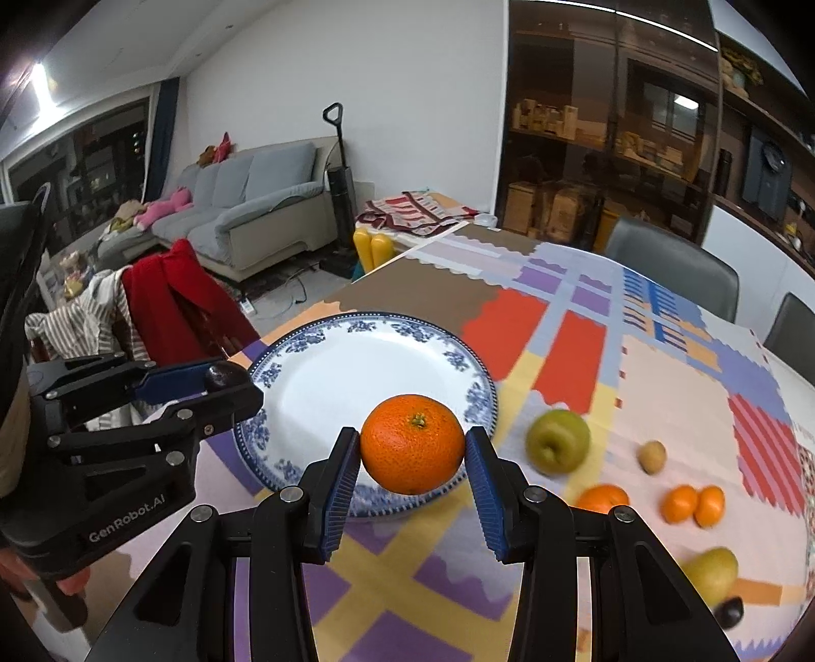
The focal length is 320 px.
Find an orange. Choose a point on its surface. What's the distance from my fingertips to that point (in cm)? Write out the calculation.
Where the fingertips would meet: at (415, 437), depth ≈ 12.9 cm
Orange: at (413, 443), depth ≈ 10.2 cm
Ahead = object depth − fingertip depth = 10.2 − 12.9 = -2.7 cm
Right of the fingertips ≈ -0.1 cm
Down from the fingertips ≈ -0.6 cm
Total distance = √(ahead² + right² + down²) = √((-2.7)² + (-0.1)² + (-0.6)²) = 2.8 cm
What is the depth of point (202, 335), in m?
0.435
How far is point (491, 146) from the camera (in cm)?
127.2
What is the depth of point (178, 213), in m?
2.358
